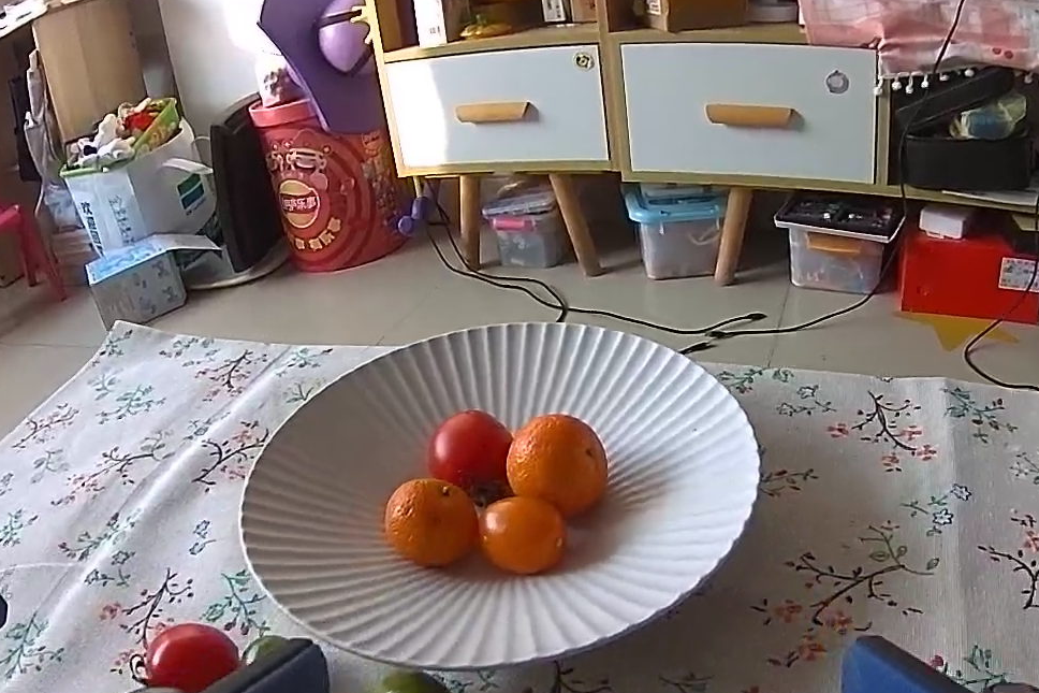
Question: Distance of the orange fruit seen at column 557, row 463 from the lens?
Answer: 0.314 meters

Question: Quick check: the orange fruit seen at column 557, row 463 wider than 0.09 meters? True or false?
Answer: False

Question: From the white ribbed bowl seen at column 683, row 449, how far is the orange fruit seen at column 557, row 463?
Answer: 0.055 meters

